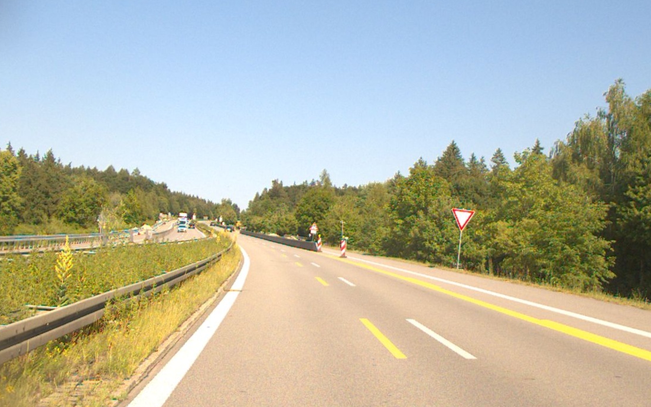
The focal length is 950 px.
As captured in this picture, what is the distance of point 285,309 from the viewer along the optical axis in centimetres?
1951

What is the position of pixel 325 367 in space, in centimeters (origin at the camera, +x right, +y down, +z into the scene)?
(0, 181, 1101)

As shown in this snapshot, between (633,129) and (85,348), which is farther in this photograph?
(633,129)

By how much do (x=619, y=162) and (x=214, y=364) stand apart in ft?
229

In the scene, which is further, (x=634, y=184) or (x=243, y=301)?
(x=634, y=184)

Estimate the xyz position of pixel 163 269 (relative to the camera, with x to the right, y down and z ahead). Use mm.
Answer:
(-3068, 1200, 18020)

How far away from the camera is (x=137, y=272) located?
1518 centimetres

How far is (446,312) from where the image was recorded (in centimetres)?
1914

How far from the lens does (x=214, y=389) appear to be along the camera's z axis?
9341 millimetres

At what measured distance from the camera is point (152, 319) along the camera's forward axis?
12943mm

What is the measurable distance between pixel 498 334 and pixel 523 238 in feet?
103

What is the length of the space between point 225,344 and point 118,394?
14.8 feet

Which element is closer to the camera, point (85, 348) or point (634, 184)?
point (85, 348)

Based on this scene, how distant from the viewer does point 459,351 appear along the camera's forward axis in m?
12.7

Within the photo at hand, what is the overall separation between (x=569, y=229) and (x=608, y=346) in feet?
101

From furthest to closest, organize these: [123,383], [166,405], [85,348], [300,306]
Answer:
[300,306] → [85,348] → [123,383] → [166,405]

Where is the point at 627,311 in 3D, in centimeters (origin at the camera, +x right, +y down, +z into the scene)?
(636, 216, 2013)

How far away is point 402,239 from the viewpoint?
78.8 m

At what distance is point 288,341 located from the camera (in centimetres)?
1363

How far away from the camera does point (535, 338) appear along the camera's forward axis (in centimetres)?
1432

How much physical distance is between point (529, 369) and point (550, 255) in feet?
111

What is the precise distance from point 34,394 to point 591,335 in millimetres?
9512

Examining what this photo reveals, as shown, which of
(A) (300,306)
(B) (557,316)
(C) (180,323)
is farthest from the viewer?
(A) (300,306)
